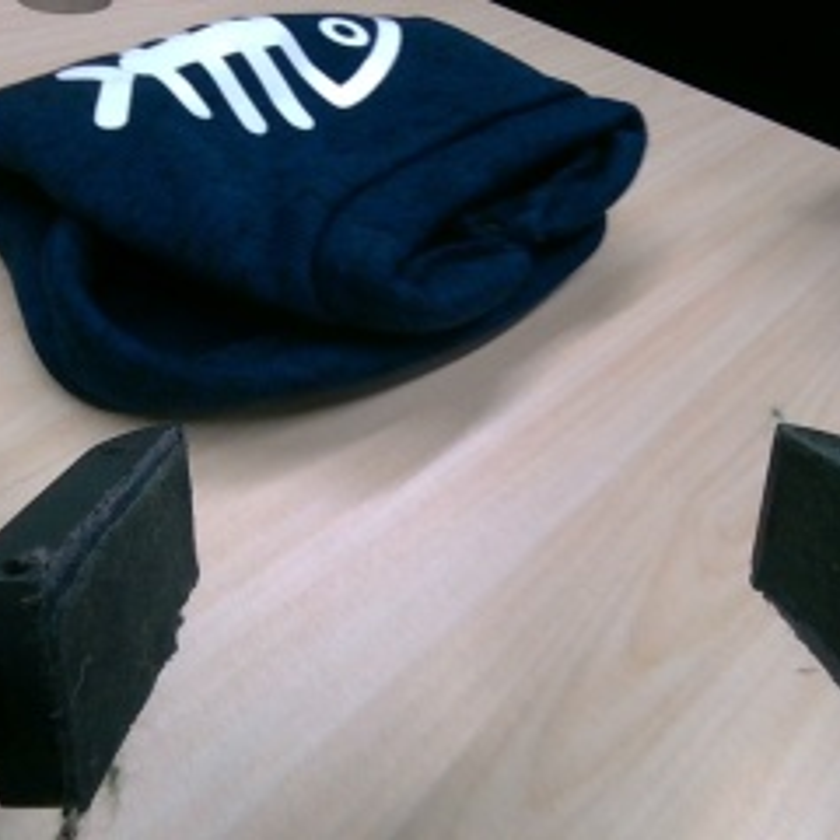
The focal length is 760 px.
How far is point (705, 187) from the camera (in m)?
0.362
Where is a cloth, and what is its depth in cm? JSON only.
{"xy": [288, 197], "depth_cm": 21.7}
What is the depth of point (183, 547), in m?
0.087
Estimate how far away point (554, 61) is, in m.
0.454
